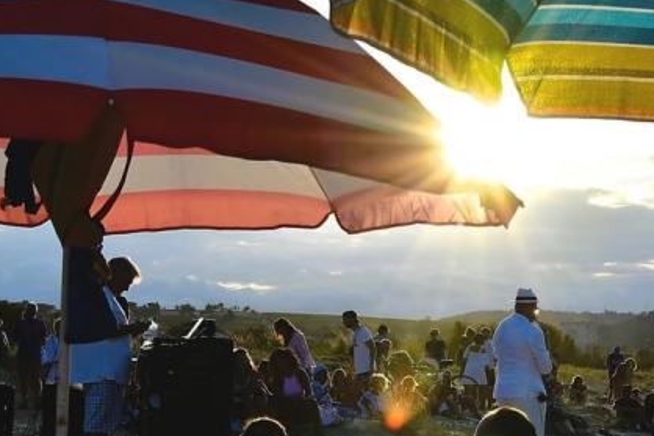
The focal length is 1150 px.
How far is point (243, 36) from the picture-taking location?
321cm

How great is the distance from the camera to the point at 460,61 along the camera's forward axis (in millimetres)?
3509

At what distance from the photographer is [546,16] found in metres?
4.19

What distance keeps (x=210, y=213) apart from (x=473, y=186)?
6.48 feet

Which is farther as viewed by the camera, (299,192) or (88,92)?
(299,192)

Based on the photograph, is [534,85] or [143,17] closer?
[143,17]

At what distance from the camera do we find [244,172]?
4.97 meters

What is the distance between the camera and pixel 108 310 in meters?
3.54

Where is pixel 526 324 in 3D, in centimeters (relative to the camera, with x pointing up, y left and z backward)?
(-85, -160, -910)

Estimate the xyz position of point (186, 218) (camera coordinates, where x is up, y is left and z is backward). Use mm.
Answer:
(-3, 604, -5079)

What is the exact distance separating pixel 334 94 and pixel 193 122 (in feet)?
1.75

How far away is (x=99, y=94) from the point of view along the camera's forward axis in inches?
107

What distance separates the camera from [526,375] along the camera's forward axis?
9.08 metres

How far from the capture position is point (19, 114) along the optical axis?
2.68 metres

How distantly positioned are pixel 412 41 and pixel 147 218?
2144 mm

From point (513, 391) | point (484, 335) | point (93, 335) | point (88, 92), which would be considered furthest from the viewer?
point (484, 335)

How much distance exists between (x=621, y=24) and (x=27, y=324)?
13031 millimetres

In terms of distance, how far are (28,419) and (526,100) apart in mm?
13579

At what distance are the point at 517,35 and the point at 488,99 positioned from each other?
18.1 inches

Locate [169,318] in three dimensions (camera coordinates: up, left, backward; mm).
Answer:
(-5043, 7833, -58309)

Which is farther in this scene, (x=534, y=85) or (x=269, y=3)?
(x=534, y=85)

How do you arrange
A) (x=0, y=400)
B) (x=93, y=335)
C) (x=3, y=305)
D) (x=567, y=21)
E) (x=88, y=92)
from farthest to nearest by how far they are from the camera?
(x=3, y=305), (x=0, y=400), (x=567, y=21), (x=93, y=335), (x=88, y=92)

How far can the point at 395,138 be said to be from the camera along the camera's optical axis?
3141 millimetres
